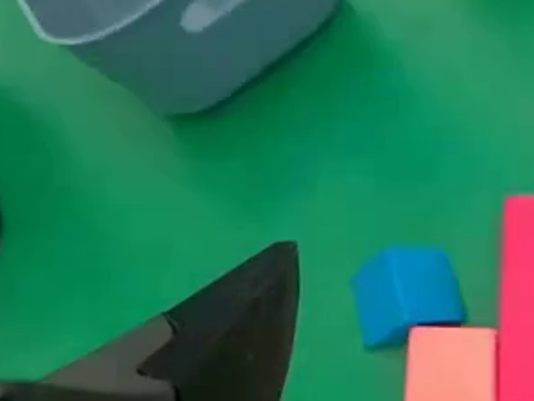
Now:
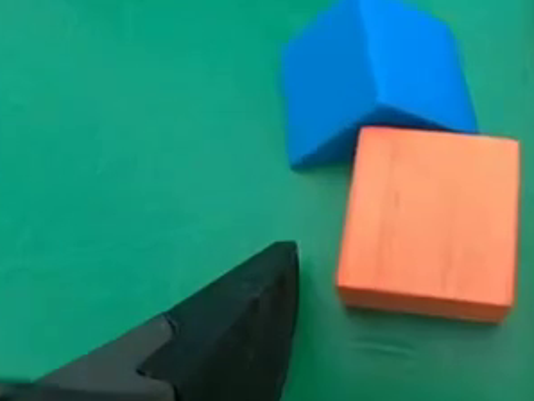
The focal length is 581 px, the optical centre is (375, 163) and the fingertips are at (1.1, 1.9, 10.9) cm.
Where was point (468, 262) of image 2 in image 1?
[469, 400]
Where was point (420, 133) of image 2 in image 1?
[443, 328]
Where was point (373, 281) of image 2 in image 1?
out of view
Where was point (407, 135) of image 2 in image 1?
[437, 329]
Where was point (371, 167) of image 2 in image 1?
[418, 347]
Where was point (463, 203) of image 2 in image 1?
[464, 368]
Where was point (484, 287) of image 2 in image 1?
out of view
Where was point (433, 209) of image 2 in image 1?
[448, 373]
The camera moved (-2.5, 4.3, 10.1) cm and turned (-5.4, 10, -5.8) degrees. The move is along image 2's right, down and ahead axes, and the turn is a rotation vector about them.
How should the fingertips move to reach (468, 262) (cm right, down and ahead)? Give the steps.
In image 1: (469, 400)
Lens distortion: small
Corrected for the turn = (469, 400) rotated by (5.4, -10, 5.8) degrees = (345, 339)
Disparity in x = 345 - 468 = -123 px
Pixels from centre = 345 - 375 = -30 px
Depth = (focal length * move right - pixels from centre * move ahead) / disparity = (581 * (-2.5) - (-30) * 10.1) / (-123) = (-1452.5 - (-303)) / (-123) = -1149.5 / (-123) = 9.3 cm
Right of the camera = (x - centre x) * depth / focal length = (468 - 375) * 9.3 / 581 = 1.5 cm
Down from the camera = (y - centre y) * depth / focal length = (262 - 163) * 9.3 / 581 = 1.6 cm
Offset = (right, down, depth) - fingertips = (1.5, 1.6, 9.3) - (1.1, 1.9, 10.9) = (0.4, -0.3, -1.6) cm
Between the fingers? yes
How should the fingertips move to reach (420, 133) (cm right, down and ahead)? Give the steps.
In image 1: (443, 328)
Lens distortion: small
Corrected for the turn = (443, 328) rotated by (5.4, -10, 5.8) degrees = (327, 271)
Disparity in y = 271 - 133 = 138 px
Pixels from centre = 271 - 163 = 108 px
Depth = (focal length * move down - pixels from centre * move ahead) / disparity = (581 * 4.3 - 108 * 10.1) / 138 = (2498.3 - 1090.8) / 138 = 1407.5 / 138 = 10.2 cm
Right of the camera = (x - centre x) * depth / focal length = (420 - 375) * 10.2 / 581 = 0.8 cm
Down from the camera = (y - centre y) * depth / focal length = (133 - 163) * 10.2 / 581 = -0.5 cm
Offset = (right, down, depth) - fingertips = (0.8, -0.5, 10.2) - (1.1, 1.9, 10.9) = (-0.3, -2.4, -0.7) cm
Between the fingers? no
